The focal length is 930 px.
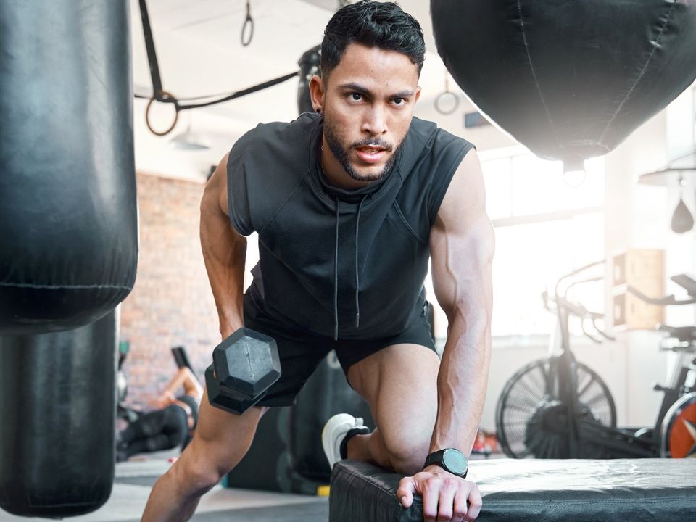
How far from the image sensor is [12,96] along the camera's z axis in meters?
1.58

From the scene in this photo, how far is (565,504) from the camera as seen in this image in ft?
4.89

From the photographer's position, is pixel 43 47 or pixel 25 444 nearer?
pixel 43 47

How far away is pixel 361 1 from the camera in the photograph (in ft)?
5.47

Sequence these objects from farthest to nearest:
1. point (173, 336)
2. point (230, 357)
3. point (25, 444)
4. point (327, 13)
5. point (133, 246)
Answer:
point (173, 336)
point (327, 13)
point (25, 444)
point (133, 246)
point (230, 357)

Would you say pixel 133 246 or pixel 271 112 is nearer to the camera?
pixel 133 246

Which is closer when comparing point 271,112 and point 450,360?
point 450,360

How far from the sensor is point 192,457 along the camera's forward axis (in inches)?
78.7

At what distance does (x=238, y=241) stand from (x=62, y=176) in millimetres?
416

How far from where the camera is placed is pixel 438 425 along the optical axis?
5.18 feet

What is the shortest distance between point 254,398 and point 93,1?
80 centimetres

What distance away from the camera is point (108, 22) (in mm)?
1756

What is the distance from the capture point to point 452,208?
1.70m

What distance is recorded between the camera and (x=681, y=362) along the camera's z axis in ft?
17.7

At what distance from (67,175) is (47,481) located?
135 cm

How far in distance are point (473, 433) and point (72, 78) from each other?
0.94 metres

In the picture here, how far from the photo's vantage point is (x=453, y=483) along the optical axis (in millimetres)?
1400

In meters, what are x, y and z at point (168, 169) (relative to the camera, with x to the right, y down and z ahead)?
(-1.94, -0.99, 9.98)

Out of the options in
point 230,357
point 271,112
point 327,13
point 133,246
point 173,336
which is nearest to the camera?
point 230,357

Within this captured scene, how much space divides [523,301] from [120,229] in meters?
7.39

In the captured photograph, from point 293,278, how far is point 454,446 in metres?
0.53

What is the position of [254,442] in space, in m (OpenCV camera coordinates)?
(-0.48, 0.93, 4.73)

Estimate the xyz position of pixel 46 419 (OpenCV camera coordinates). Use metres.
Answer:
(-0.87, 0.46, 2.66)
